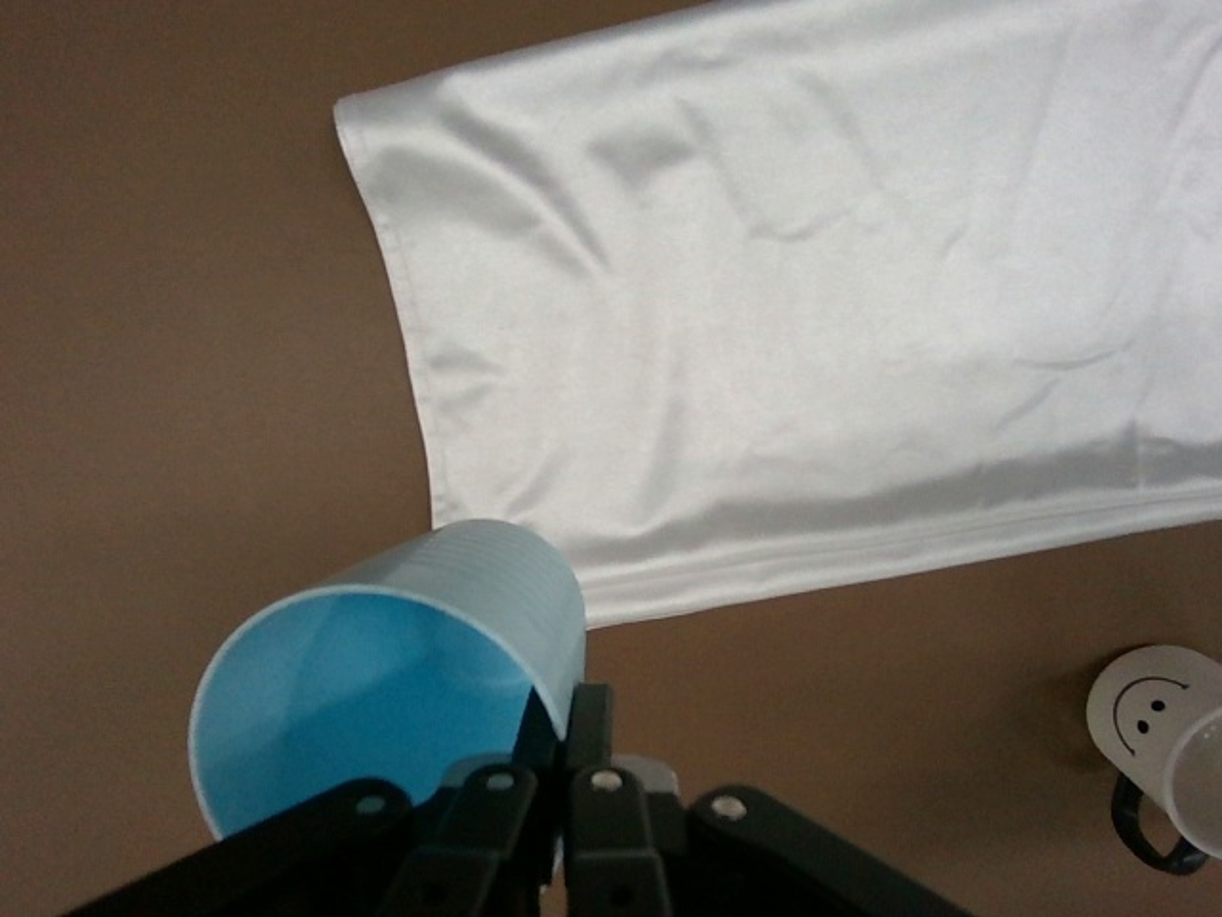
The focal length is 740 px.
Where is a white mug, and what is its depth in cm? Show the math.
Location: (1156, 702)
Edges: (1154, 646), (1154, 866)
Apparent size = 866 - 646 = 220 px
Physical size ~ 12.8 cm
Distance = focal length * physical size / apparent size = 740 * 12.8 / 220 = 43.1 cm
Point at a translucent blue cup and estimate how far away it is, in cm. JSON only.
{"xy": [396, 669], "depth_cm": 19.9}
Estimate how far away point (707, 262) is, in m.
0.446
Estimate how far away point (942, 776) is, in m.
0.483
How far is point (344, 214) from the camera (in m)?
0.459
